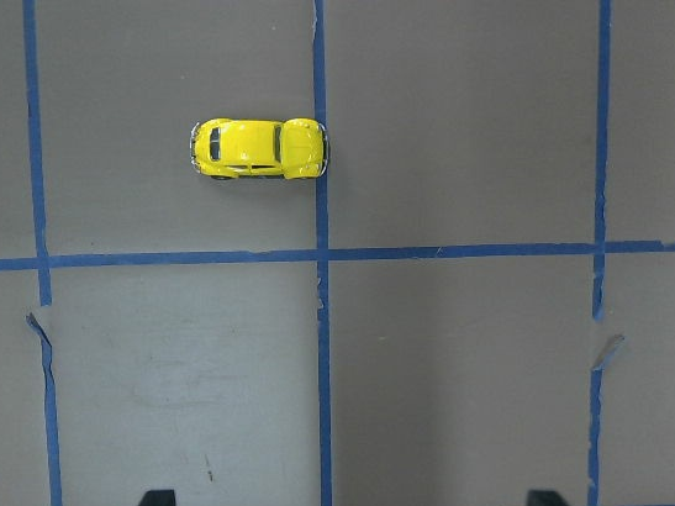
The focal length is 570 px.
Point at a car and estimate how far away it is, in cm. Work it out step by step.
Position in the image: (259, 148)
Endpoints: (190, 150), (327, 148)
Size in the image = √((327 − 190)² + (150 − 148)²) = 137 px
Physical size ≈ 11.1 cm
Distance = focal length × physical size ÷ size in the image = 570 × 11.1 ÷ 137 = 46.2 cm
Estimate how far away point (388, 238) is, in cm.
49.6
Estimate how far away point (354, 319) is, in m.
0.501
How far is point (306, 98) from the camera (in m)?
0.485
